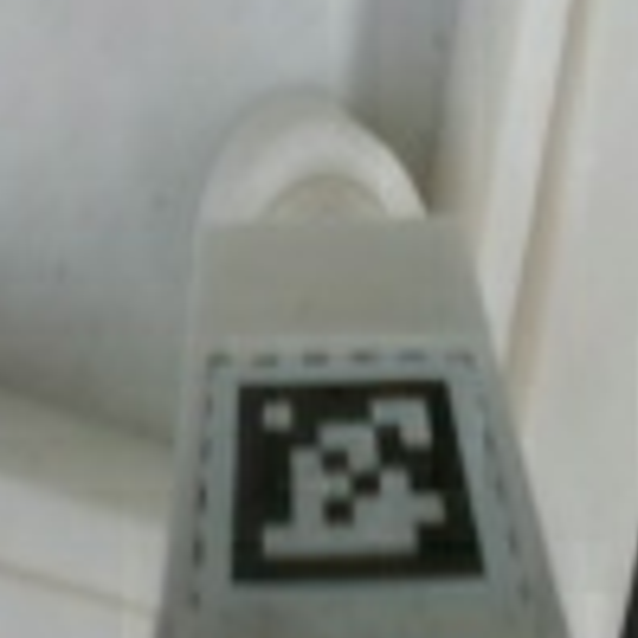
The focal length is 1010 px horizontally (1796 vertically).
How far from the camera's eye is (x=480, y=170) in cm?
14.2

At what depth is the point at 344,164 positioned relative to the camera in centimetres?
13.4

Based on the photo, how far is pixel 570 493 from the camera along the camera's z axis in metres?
0.146

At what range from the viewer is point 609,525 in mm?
147

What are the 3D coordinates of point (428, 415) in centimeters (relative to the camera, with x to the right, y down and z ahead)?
(1.0, 0.5, 8.9)

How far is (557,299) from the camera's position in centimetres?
14.2

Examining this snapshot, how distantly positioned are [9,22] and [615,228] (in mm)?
88

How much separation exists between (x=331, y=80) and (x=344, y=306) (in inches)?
2.44

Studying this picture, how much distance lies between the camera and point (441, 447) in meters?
0.086

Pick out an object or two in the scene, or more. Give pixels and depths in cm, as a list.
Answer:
- round boss [319, 170]: 13.3 cm

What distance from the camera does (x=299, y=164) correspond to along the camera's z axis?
5.23 inches

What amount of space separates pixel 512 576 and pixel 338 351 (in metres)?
0.024

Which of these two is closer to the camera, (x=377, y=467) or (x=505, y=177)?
(x=377, y=467)

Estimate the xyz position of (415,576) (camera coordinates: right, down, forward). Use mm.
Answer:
(7, 11, 77)

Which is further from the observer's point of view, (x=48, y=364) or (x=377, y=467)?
(x=48, y=364)

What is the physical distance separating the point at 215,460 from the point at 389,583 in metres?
0.017

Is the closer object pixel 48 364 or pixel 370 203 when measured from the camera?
pixel 370 203

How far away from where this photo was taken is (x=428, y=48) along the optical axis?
160mm
